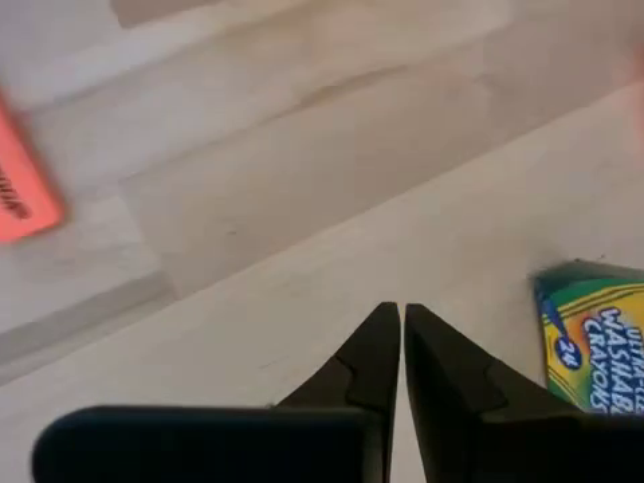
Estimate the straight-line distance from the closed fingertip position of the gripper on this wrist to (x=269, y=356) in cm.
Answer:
8.0

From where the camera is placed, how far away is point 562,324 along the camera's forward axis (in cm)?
18.3

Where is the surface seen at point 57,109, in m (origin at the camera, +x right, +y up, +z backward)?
(-0.089, 0.045, -0.155)

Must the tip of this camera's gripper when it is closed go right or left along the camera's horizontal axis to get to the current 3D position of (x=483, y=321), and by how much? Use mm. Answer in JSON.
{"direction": "right", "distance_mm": 55}

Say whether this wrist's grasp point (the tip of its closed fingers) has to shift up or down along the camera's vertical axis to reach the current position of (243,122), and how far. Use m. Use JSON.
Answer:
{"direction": "up", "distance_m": 0.065}

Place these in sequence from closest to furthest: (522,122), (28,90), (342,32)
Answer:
(28,90)
(342,32)
(522,122)

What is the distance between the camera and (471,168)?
0.190m

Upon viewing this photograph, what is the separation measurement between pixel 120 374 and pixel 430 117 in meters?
0.158

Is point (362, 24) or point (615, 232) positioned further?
point (615, 232)

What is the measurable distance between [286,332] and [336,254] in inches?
1.45

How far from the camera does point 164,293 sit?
16.4 centimetres

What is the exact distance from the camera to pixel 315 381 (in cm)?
6.5

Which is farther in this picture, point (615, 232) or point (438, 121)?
point (615, 232)

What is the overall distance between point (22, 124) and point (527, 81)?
20.4 centimetres

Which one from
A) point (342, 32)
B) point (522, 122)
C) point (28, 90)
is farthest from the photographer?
point (522, 122)

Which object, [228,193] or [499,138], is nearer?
[228,193]

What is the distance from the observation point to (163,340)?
0.164m

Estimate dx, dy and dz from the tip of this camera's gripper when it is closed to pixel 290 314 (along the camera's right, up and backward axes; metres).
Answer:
(-0.032, -0.009, -0.066)

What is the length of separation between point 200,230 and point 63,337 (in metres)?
0.059

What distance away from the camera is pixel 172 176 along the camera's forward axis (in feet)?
0.535

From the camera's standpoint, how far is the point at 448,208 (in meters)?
0.188

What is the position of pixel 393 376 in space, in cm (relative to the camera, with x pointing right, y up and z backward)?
(1.1, -2.1, -6.8)

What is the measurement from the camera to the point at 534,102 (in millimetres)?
197

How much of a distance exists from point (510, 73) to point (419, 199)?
7.5cm

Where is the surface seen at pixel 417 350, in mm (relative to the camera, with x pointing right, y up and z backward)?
(19, -21, -83)

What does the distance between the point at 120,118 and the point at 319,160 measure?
0.073 m

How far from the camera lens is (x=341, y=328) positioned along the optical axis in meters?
0.179
